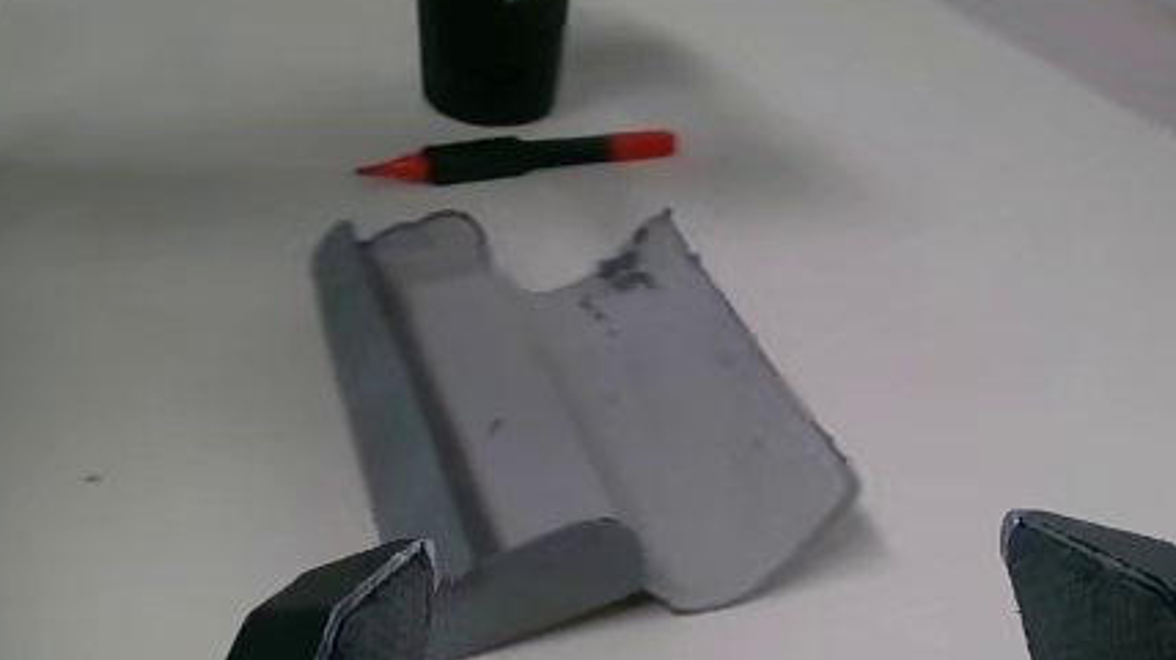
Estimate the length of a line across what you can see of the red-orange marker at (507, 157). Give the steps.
Actual size ~ 13.6 cm
Edges: (358, 174), (675, 139)
Size in the image = sqrt((675 - 358)**2 + (174 - 139)**2) = 319 px
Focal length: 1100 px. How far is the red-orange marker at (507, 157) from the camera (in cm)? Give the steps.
Depth = focal length * actual size / size in the image = 1100 * 13.6 / 319 = 46.9 cm
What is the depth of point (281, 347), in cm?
34.4
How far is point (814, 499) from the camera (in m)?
0.28
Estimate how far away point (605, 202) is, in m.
0.43
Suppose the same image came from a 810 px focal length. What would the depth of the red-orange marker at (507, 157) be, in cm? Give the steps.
Depth = focal length * actual size / size in the image = 810 * 13.6 / 319 = 34.5 cm
